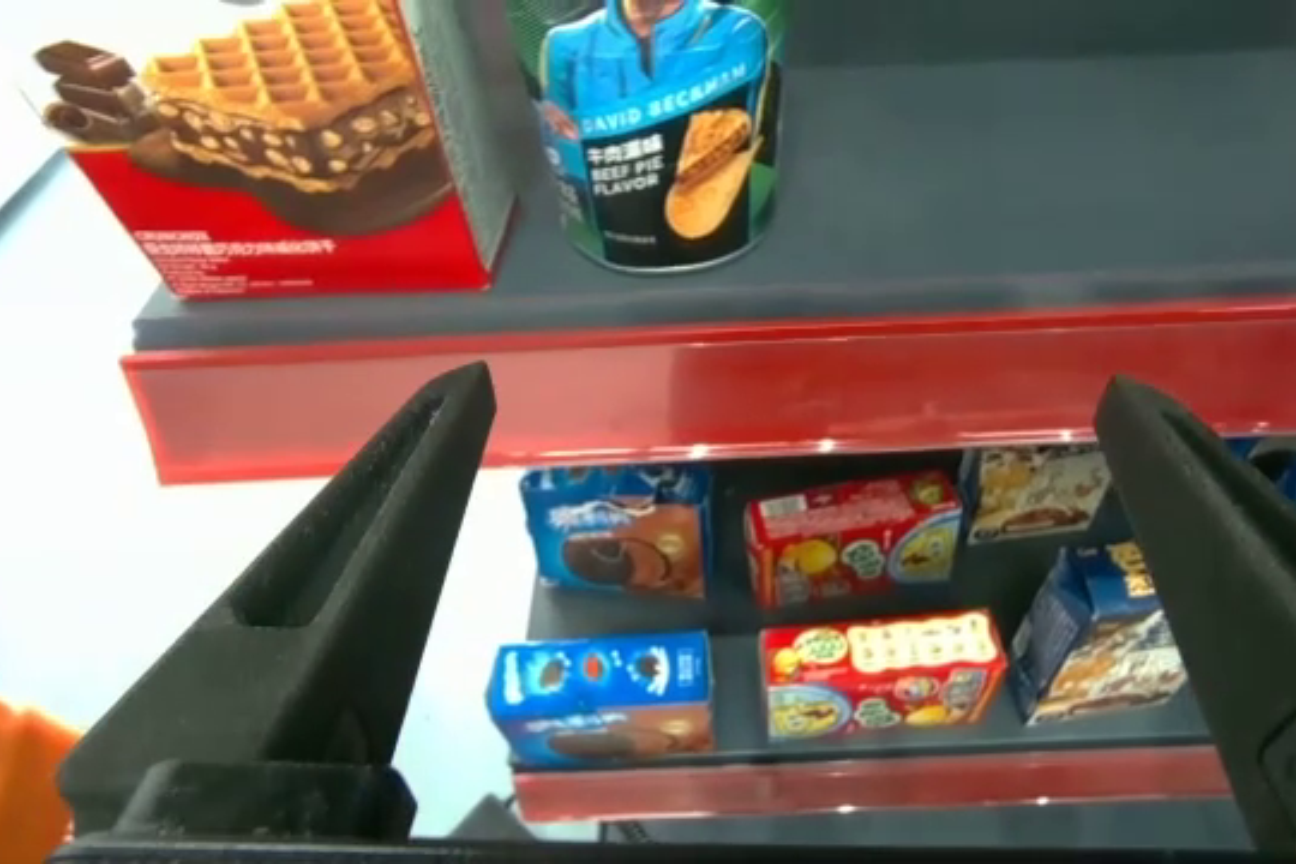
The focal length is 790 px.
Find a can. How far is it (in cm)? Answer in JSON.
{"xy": [654, 75], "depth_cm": 19.2}
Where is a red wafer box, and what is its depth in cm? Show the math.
Position in the image: (884, 673)
Opposite edges: (767, 685), (1006, 663)
Apparent size = sqrt((1006 - 767)^2 + (685 - 663)^2) = 240 px
Real size: about 14.9 cm
Depth = focal length * real size / apparent size = 790 * 14.9 / 240 = 49.0 cm
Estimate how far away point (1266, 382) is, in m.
0.23
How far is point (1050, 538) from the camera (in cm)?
63.0
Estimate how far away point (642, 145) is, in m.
0.20
